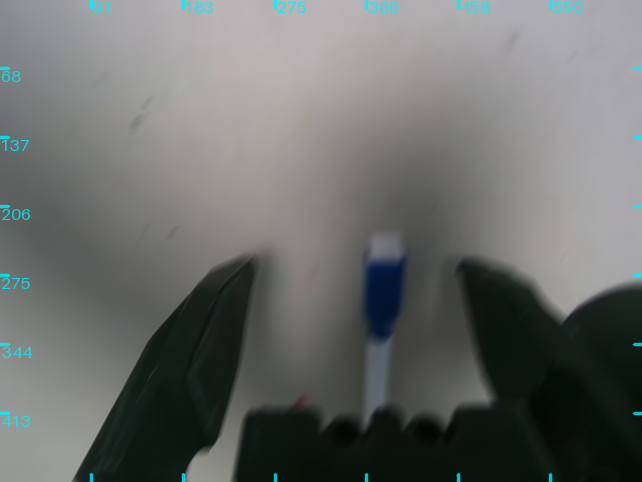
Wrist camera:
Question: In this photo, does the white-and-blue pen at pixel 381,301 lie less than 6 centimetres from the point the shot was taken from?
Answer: nope

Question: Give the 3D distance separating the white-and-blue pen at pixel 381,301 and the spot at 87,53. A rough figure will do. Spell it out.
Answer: twelve centimetres

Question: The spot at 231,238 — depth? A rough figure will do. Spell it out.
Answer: fourteen centimetres

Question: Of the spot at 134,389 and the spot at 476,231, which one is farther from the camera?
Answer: the spot at 476,231

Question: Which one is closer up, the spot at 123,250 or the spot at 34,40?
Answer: the spot at 34,40

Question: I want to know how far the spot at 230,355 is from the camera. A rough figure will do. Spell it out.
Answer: ten centimetres

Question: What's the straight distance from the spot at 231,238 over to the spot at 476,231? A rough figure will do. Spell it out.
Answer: eight centimetres

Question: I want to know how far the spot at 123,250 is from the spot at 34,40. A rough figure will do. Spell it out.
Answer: seven centimetres

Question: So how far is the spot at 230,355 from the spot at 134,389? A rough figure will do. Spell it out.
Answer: three centimetres

